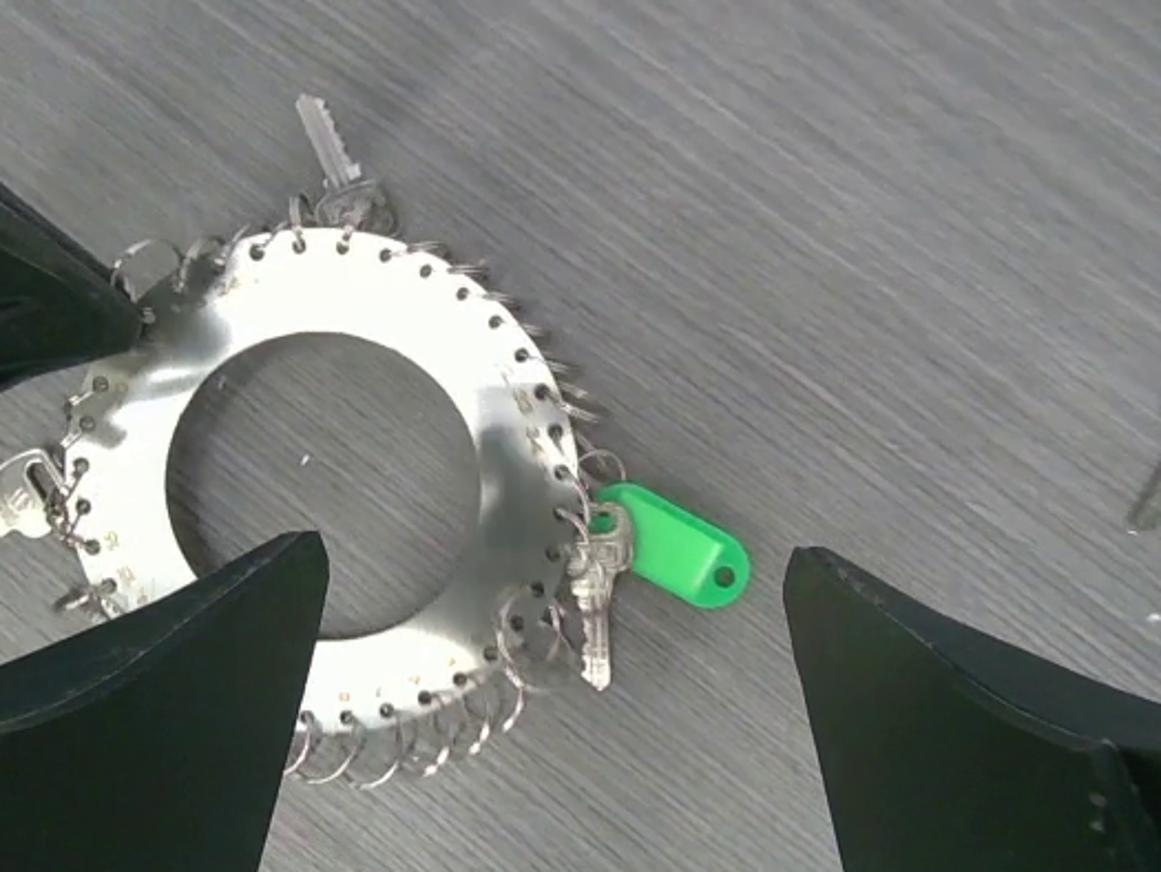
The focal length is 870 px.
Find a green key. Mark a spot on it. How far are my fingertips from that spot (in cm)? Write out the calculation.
Where the fingertips would meet: at (548, 566), depth ~ 14.9 cm
Green key: at (686, 556), depth ~ 23.9 cm
Forward = object depth - fingertip depth = 23.9 - 14.9 = 9.0 cm
Right of the fingertips ~ 3.6 cm
Down from the fingertips ~ 0.8 cm
Distance = sqrt(forward**2 + right**2 + down**2) = sqrt(9.0**2 + 3.6**2 + 0.8**2) = 9.7 cm
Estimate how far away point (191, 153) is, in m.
0.261
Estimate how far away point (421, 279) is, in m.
0.239
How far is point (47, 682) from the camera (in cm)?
8.3
